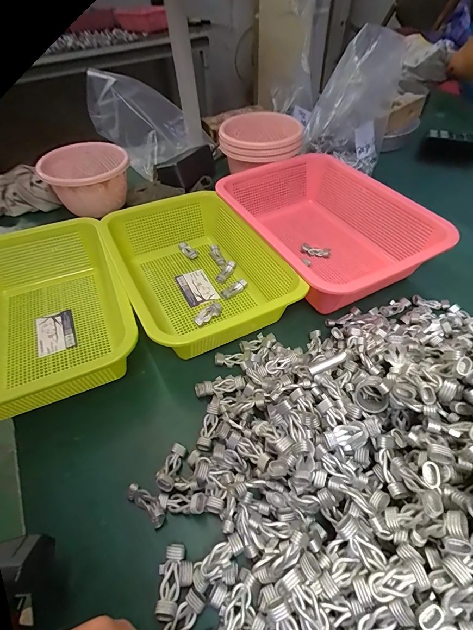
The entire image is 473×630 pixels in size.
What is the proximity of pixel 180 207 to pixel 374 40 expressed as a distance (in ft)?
1.381

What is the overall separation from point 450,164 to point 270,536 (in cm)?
78.8

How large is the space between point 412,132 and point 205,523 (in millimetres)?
879

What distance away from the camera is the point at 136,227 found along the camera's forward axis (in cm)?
47.8

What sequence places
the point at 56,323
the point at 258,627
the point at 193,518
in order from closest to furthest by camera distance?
the point at 258,627, the point at 193,518, the point at 56,323

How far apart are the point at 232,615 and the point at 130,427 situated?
0.593 feet

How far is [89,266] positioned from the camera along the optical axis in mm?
475

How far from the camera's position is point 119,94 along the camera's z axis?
60.2cm

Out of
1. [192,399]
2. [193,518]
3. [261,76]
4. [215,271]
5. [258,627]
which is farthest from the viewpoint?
[261,76]

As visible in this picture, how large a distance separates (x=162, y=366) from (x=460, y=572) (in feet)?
1.003

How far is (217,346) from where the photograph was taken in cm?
39.1

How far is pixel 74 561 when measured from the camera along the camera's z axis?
0.858 feet

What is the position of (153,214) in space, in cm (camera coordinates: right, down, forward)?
(-12.3, -14.9, 47.8)

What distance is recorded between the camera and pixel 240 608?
0.772ft

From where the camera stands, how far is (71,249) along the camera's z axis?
0.456 meters

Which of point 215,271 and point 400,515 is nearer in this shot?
point 400,515

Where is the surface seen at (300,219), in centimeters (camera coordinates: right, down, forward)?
(11.6, -17.2, 58.0)

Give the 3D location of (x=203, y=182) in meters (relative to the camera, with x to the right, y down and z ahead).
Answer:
(-0.064, -0.259, 0.632)

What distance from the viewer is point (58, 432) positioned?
0.331 meters

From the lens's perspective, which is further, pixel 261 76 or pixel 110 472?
pixel 261 76

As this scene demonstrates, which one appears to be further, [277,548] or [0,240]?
[0,240]

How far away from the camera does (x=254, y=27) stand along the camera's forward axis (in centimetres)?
189.7

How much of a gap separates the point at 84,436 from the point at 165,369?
0.107 metres
